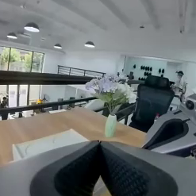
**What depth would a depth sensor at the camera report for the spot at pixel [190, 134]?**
0.16m

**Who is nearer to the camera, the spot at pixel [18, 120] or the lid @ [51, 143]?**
The lid @ [51, 143]

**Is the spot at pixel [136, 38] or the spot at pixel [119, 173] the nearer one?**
The spot at pixel [119, 173]

